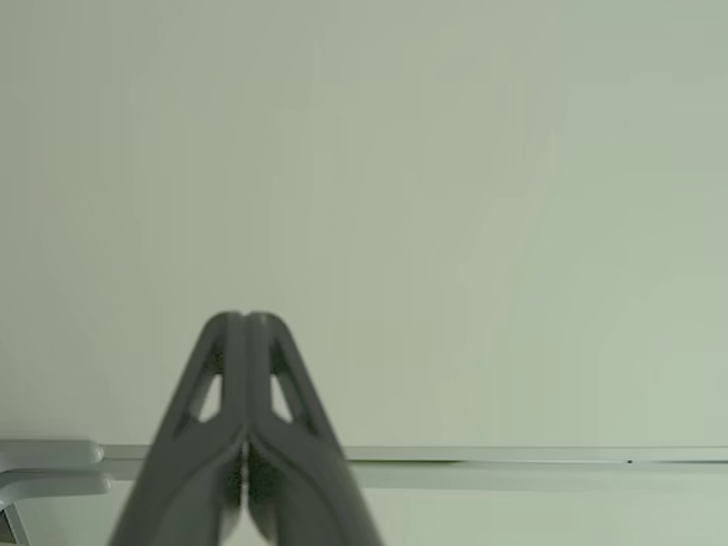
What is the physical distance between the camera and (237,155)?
0.72 m

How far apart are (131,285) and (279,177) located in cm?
21.7

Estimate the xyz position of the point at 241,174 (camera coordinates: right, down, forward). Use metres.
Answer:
(-0.129, -0.105, 0.733)

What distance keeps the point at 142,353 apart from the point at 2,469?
0.30 metres

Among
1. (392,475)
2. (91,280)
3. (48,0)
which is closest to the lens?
(48,0)

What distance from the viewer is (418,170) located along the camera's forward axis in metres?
0.74

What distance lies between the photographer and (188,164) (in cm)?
71.9

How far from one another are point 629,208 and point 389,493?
455 millimetres

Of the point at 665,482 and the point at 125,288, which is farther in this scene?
the point at 665,482

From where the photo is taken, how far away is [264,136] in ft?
2.35

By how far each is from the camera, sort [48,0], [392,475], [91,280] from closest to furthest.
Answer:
[48,0], [91,280], [392,475]

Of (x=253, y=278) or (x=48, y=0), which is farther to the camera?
(x=253, y=278)

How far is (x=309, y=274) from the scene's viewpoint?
790mm

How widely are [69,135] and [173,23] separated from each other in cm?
15.7

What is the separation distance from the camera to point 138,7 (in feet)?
2.12

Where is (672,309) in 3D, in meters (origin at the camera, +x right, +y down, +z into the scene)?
(0.337, 0.043, 0.828)

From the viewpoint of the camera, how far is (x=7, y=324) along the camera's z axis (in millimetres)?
776

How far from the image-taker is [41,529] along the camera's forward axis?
0.92 meters

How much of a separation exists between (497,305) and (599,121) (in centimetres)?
21.6

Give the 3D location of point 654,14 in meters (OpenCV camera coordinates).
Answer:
(0.251, -0.225, 0.679)

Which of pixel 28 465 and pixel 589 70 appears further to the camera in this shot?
pixel 28 465

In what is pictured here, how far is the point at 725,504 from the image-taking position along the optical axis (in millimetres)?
973

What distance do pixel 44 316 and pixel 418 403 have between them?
480 mm
